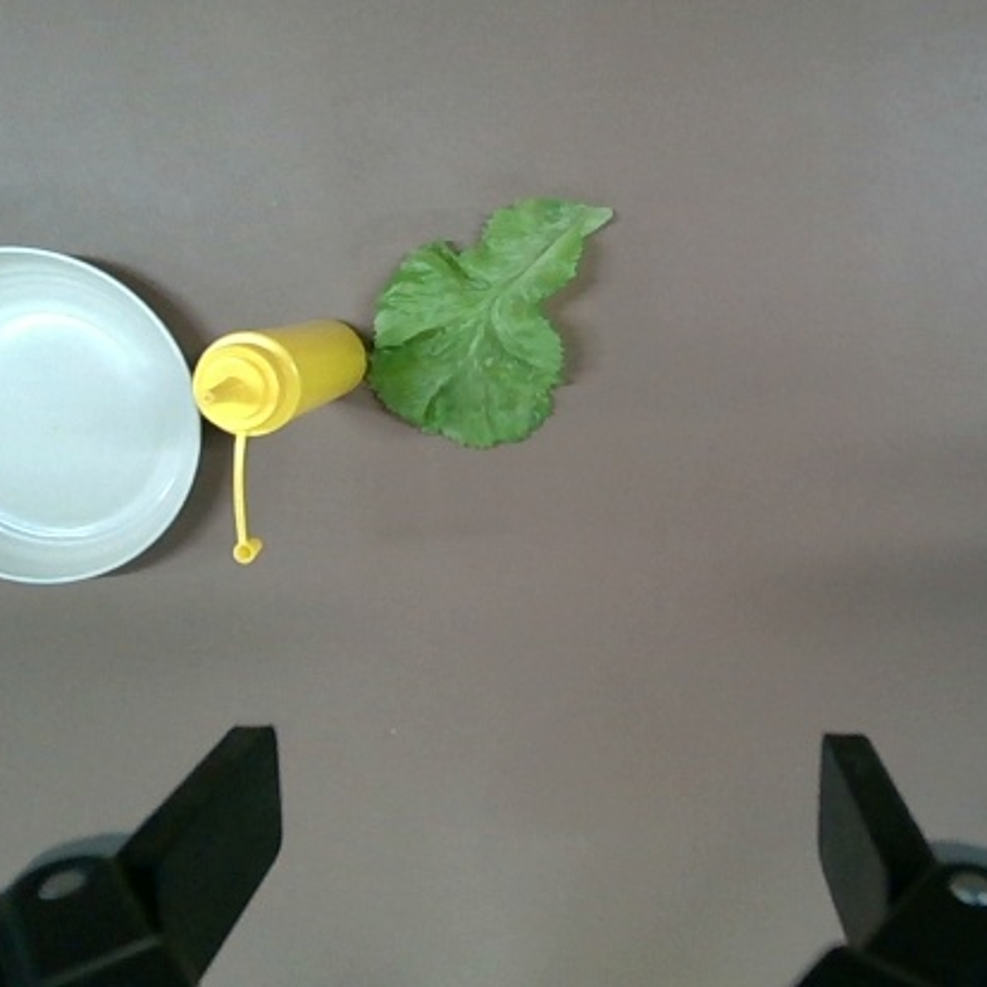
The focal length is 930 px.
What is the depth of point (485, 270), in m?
0.531
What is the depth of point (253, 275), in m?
0.543
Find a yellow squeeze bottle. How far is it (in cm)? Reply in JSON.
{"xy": [261, 380], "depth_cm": 40.3}
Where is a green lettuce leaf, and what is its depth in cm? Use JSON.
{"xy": [466, 365], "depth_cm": 54.0}
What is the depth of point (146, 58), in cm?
52.3
